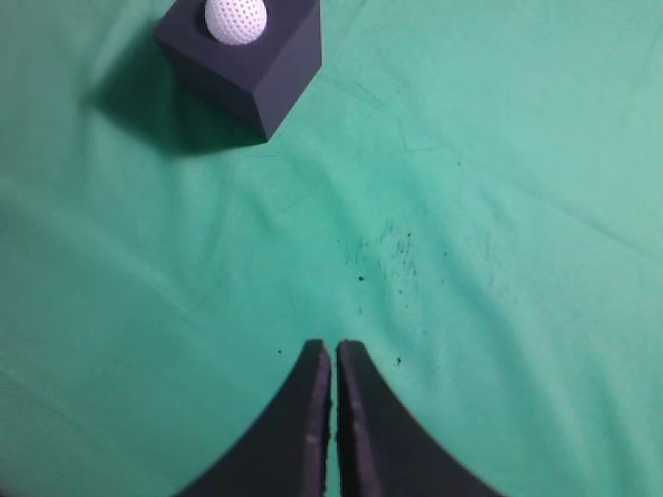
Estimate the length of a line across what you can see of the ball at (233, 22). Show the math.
True span ≈ 3.9 cm
Opposite edges: (206, 22), (266, 22)
Span in the image = 266 - 206 = 60 px
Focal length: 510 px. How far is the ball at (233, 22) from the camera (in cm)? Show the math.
Distance from the camera = focal length * true span / span in the image = 510 * 3.9 / 60 = 33.1 cm
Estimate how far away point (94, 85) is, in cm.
42.6
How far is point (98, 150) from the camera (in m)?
0.413
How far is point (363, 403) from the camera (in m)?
0.087
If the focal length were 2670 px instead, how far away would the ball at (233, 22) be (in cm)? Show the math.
Distance from the camera = focal length * true span / span in the image = 2670 * 3.9 / 60 = 173.6 cm
